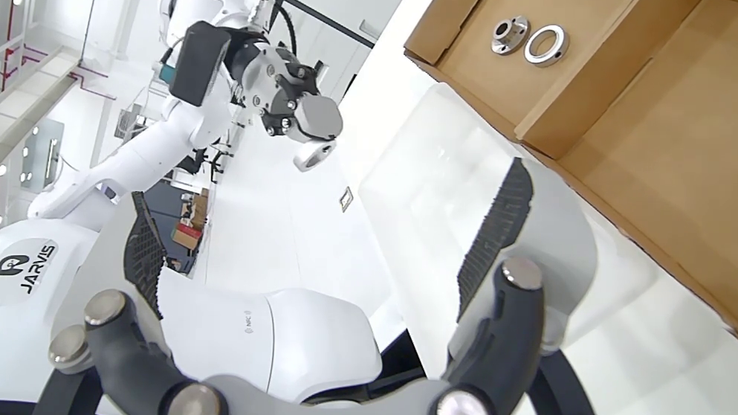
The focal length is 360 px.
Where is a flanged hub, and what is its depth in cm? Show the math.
Pixel: (507, 35)
Endpoints: (496, 53), (521, 16)
Size in the image = √((521 − 496)² + (53 − 16)²) = 45 px
Physical size ≈ 5.8 cm
Distance = focal length × physical size ÷ size in the image = 360 × 5.8 ÷ 45 = 46.4 cm
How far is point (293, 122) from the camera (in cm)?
37.1
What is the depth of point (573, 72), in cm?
32.3
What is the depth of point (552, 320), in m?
0.072
